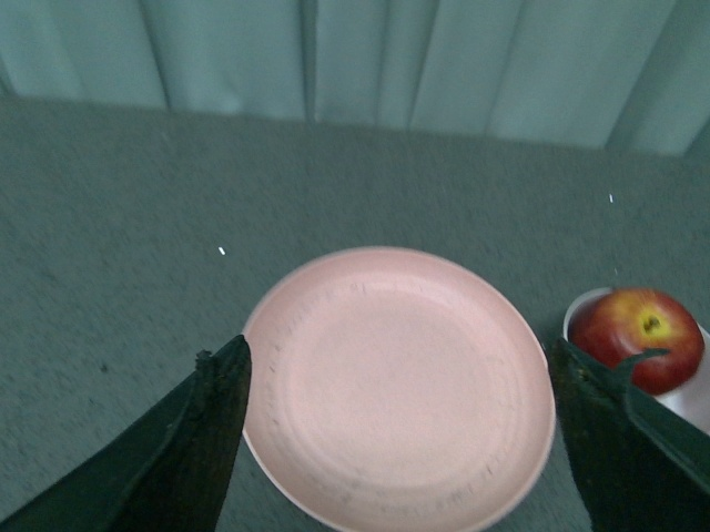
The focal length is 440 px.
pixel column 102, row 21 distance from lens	51.4 cm.
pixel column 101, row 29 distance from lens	52.0 cm.
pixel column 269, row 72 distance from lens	54.4 cm.
